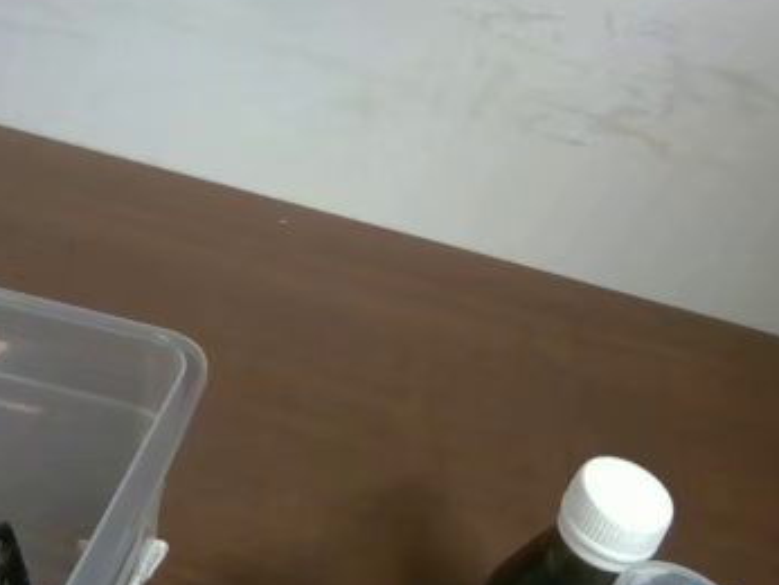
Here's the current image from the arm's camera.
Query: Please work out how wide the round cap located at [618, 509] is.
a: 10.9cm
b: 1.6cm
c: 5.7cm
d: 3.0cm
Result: d
